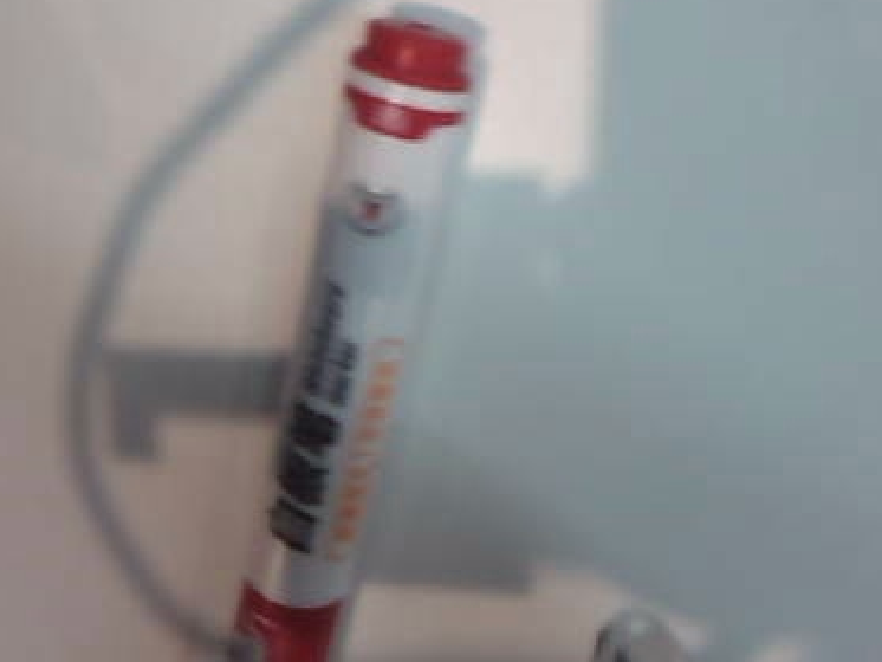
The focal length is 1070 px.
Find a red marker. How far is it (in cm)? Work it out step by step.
Position in the image: (405, 105)
Opposite edges: (290, 390), (390, 410)
Size in pixels = √((390 − 290)² + (410 − 390)²) = 102 px
Physical size ≈ 1.4 cm
Depth = focal length × physical size ÷ size in pixels = 1070 × 1.4 ÷ 102 = 14.7 cm
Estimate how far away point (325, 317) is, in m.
0.15
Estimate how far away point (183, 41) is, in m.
0.14
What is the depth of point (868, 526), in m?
0.15
